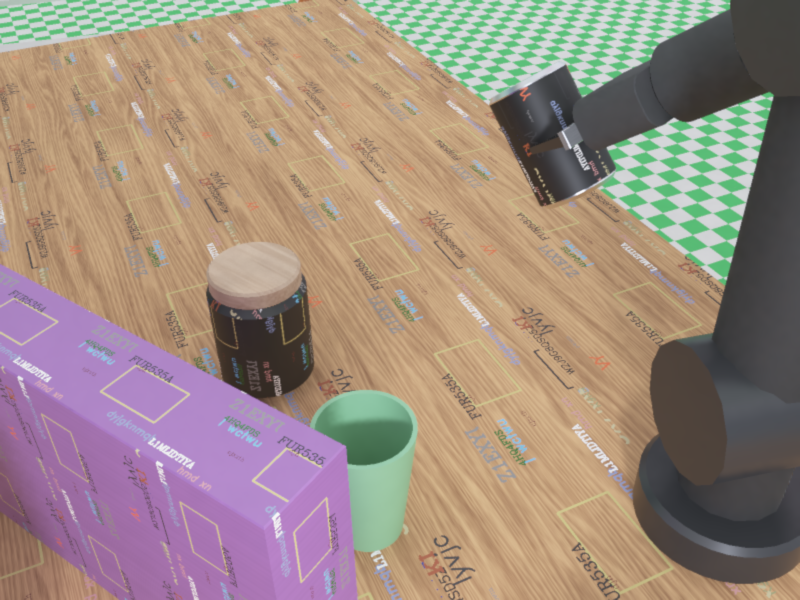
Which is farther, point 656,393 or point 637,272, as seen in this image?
point 637,272

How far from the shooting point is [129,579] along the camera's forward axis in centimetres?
49.5

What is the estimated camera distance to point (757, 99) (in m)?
2.637

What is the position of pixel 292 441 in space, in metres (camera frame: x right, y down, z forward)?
(-0.049, 0.065, 0.390)

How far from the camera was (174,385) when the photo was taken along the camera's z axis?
0.420 meters

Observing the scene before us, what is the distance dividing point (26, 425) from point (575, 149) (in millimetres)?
478

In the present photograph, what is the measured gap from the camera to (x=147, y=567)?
464 millimetres

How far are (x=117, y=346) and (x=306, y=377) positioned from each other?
24.4 cm

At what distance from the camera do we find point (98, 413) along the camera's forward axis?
0.406 metres

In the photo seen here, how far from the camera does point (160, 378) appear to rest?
42.4 centimetres

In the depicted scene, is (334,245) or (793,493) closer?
(793,493)

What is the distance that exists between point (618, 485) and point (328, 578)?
0.839 ft

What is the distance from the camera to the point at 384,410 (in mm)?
544

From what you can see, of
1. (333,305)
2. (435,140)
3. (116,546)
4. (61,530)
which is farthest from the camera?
(435,140)

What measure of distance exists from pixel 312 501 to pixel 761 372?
0.827 feet

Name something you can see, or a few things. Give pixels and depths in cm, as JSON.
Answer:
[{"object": "cup", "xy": [371, 442], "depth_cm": 56.1}]

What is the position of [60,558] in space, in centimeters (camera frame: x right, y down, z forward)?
(-22.1, 16.8, 55.4)

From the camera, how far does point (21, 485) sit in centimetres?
52.2
